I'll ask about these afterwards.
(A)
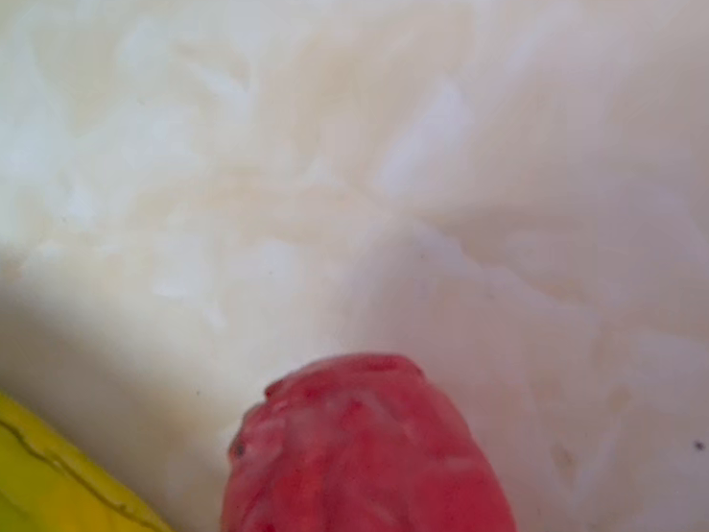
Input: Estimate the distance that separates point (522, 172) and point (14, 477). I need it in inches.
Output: 4.2
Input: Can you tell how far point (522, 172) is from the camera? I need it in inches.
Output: 4.6
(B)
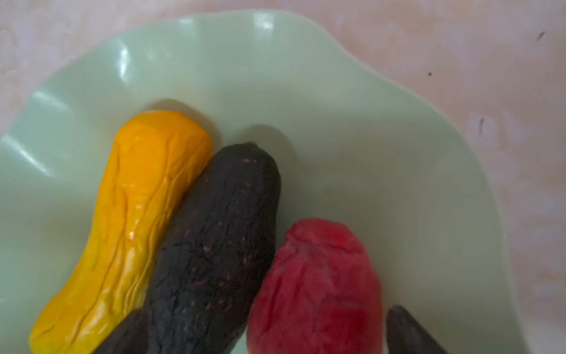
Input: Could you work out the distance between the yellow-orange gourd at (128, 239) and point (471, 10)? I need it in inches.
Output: 7.6
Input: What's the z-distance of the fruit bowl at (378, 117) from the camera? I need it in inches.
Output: 4.2
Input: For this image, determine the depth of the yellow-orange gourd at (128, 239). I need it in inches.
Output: 5.3
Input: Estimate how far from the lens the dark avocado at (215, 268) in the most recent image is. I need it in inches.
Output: 4.8
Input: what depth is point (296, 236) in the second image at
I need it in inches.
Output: 4.9
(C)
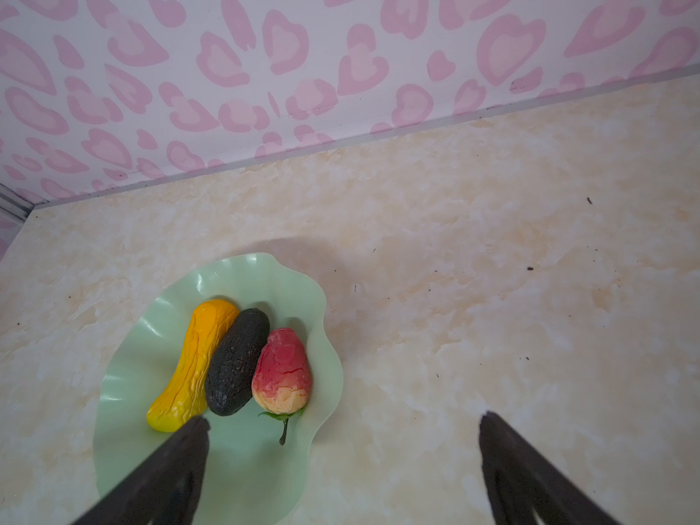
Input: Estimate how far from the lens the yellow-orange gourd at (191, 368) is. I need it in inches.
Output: 10.6
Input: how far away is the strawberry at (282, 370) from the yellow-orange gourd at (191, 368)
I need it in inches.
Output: 3.8
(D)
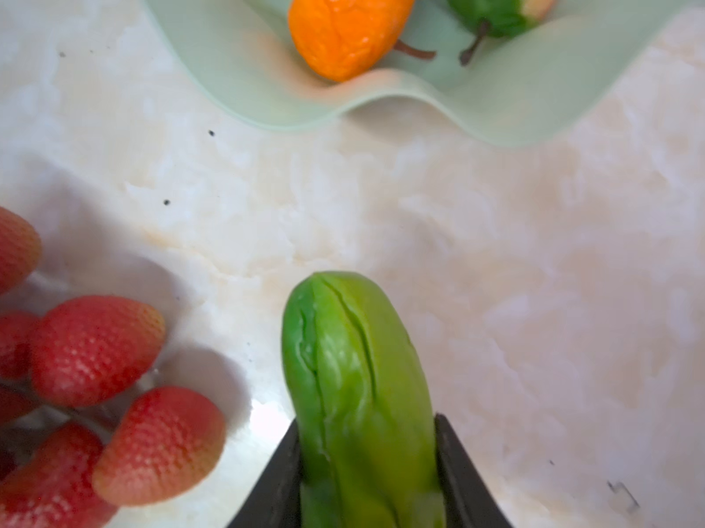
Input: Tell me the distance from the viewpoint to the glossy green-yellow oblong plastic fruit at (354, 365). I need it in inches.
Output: 2.8
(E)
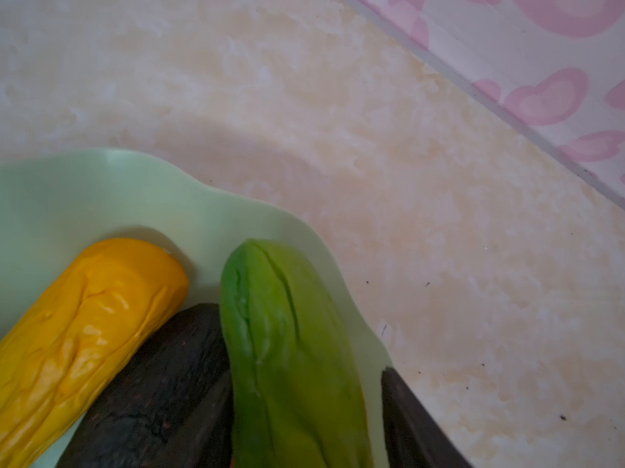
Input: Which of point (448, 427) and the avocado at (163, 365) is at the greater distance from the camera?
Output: point (448, 427)
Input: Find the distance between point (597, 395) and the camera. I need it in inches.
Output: 9.0
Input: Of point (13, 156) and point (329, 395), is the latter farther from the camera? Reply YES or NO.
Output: NO.
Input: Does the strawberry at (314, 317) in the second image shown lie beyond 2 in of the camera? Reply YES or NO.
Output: YES.
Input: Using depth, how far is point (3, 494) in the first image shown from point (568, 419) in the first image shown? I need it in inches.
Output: 4.0
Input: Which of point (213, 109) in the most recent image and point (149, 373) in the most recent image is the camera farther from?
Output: point (213, 109) in the most recent image
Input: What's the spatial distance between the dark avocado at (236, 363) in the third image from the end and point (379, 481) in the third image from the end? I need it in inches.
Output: 5.9
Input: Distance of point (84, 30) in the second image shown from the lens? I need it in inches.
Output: 8.5
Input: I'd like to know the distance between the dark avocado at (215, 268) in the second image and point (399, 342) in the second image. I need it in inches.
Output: 2.6
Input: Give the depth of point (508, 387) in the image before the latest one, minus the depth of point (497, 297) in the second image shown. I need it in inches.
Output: 1.9
